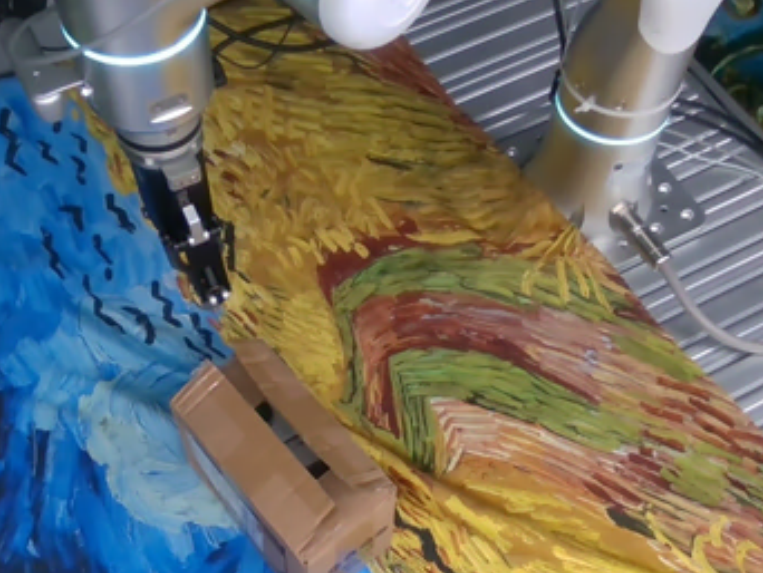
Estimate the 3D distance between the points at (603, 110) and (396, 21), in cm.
45.8
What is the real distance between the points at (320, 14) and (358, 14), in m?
0.027
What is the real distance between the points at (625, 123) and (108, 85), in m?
0.575
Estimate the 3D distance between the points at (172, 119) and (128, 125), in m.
0.033
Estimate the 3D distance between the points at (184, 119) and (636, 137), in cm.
54.3
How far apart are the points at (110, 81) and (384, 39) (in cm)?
19.7
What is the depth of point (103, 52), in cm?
69.2
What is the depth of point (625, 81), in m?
1.021
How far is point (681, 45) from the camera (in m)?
0.987
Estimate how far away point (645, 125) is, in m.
1.078
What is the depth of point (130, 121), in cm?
75.1
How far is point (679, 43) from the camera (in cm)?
98.2
